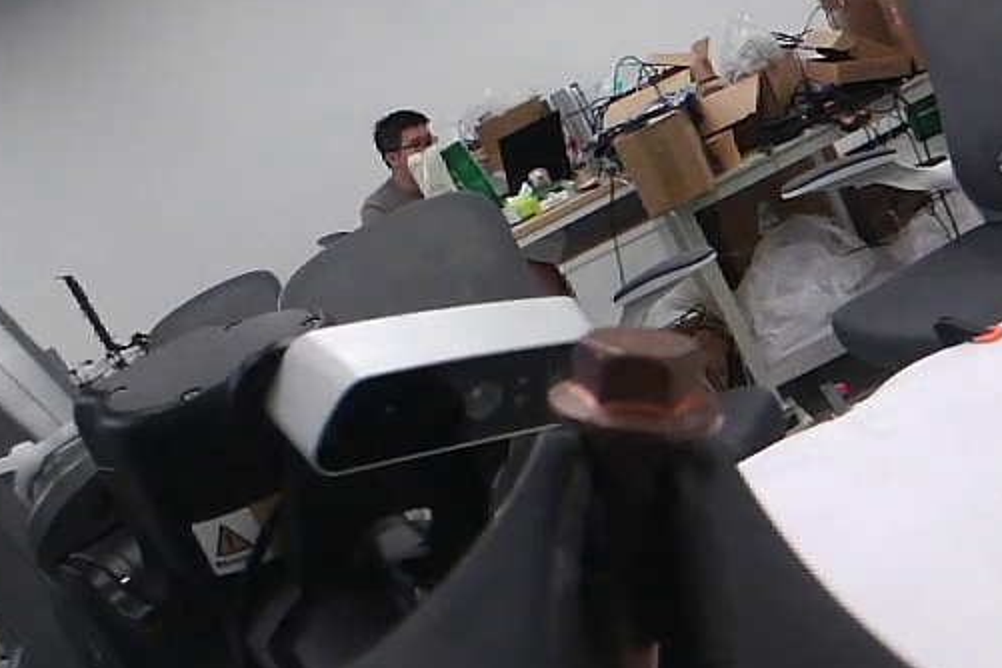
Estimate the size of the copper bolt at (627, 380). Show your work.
True span: about 1.6 cm
Edge pixels: (572, 375), (708, 389)
Apparent span = sqrt((708 - 572)^2 + (389 - 375)^2) = 137 px
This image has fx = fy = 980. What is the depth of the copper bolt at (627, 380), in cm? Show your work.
Depth = focal length * true span / apparent span = 980 * 1.6 / 137 = 11.4 cm
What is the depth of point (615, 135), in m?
2.527
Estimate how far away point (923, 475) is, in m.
0.585
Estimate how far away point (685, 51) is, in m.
3.673
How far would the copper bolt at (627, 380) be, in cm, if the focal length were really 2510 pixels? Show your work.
Depth = focal length * true span / apparent span = 2510 * 1.6 / 137 = 29.3 cm
